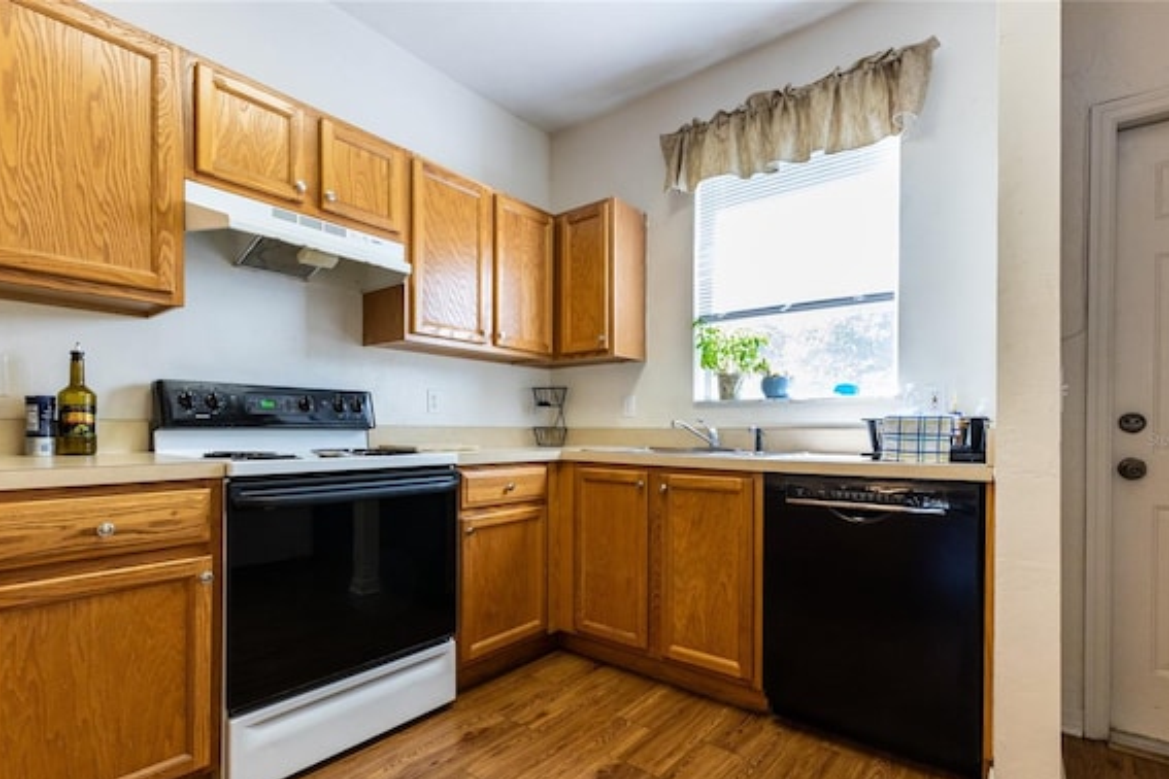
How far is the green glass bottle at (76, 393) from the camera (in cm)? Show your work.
Edges: (77, 345), (77, 456)
True span ≈ 32.1 cm
Span in pixels = 456 - 345 = 111 px
Focal length ≈ 600 px
Depth = focal length × true span / span in pixels = 600 × 32.1 / 111 = 173.5 cm
